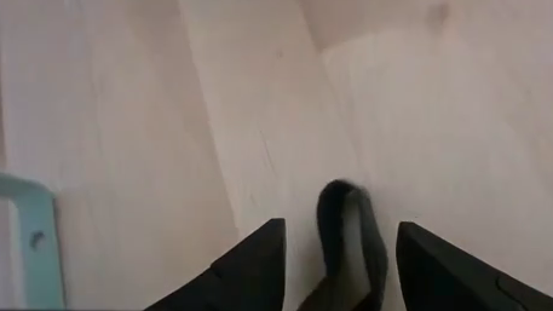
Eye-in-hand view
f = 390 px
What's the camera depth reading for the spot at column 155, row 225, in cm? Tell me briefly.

Estimated at 14.5 cm.

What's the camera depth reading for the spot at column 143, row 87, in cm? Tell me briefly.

Estimated at 16.6 cm.

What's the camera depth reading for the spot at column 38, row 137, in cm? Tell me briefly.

Estimated at 17.8 cm.

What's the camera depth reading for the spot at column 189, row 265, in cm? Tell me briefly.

Estimated at 13.6 cm.

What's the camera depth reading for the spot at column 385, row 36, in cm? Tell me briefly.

Estimated at 14.2 cm.

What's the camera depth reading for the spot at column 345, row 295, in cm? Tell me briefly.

Estimated at 11.7 cm.

